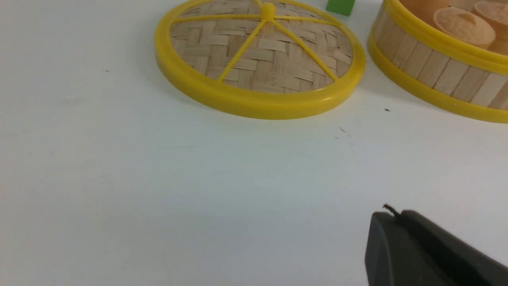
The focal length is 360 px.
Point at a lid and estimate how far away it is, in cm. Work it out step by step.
Location: (263, 58)
Edges: (157, 56), (364, 62)
Size in the image = sqrt((364 - 157)**2 + (62 - 56)**2) = 207 px
True size ~ 20.9 cm
Distance from the camera = focal length * true size / size in the image = 360 * 20.9 / 207 = 36.3 cm
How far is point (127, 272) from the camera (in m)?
0.206
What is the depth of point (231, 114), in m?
0.315
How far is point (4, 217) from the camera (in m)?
0.220
